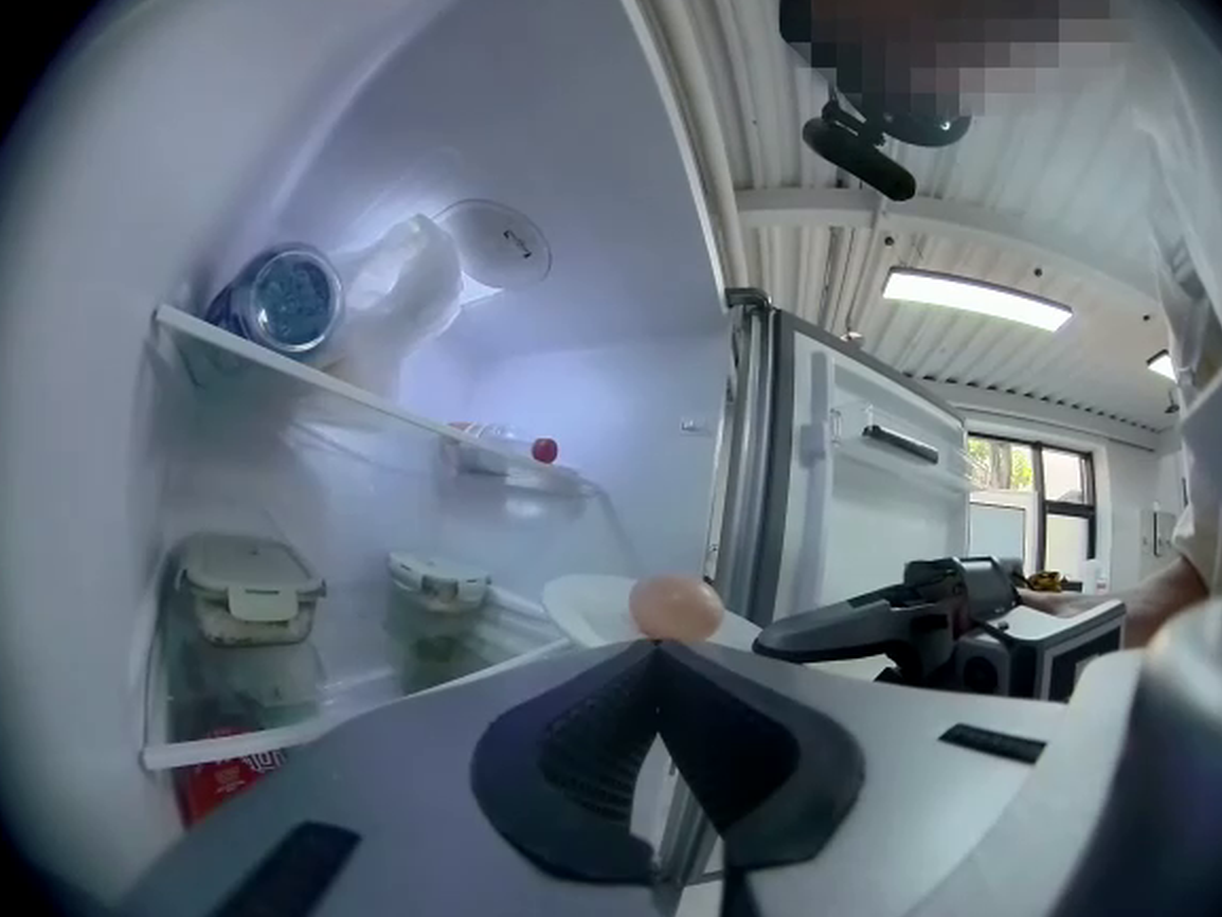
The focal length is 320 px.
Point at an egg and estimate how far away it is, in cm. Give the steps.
Position in the image: (670, 606)
Endpoints: (630, 608), (723, 608)
Size in the image = 723 − 630 = 93 px
Actual size ≈ 5.4 cm
Distance from the camera = focal length × actual size ÷ size in the image = 320 × 5.4 ÷ 93 = 18.6 cm
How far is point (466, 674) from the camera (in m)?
0.337
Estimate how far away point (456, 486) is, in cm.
47.5
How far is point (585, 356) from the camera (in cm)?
44.9
